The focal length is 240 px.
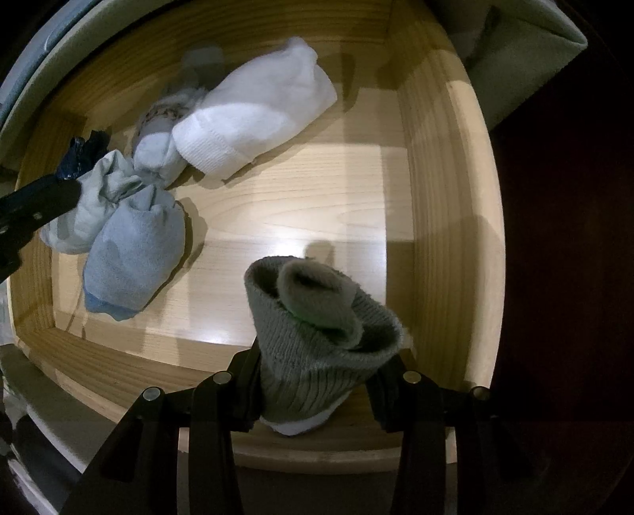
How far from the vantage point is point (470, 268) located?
9.0 centimetres

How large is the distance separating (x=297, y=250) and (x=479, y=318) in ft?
0.397

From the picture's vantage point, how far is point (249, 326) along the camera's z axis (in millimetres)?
171

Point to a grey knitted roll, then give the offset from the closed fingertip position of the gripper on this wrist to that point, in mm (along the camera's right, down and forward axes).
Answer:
(317, 341), offset (0, -15, -62)

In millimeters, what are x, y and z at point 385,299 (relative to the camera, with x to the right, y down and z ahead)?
(50, 23, 165)

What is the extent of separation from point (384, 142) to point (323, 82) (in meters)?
0.065

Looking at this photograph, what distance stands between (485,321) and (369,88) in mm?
196

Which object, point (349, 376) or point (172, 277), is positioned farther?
point (172, 277)

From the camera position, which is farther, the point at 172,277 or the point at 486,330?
the point at 172,277

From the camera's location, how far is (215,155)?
140 mm

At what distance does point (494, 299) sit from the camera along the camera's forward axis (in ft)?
0.256

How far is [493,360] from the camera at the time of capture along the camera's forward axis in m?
0.077

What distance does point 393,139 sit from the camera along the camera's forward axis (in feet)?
0.542

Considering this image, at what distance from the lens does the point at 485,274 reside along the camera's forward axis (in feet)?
0.263

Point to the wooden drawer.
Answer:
(448, 222)

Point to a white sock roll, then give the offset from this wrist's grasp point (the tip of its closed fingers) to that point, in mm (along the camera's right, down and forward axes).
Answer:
(258, 119), offset (-35, -128, 2)

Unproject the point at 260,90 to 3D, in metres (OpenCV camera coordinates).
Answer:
(-0.033, -0.109, 0.122)

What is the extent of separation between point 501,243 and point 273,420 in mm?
116

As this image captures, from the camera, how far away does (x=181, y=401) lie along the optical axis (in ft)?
0.212
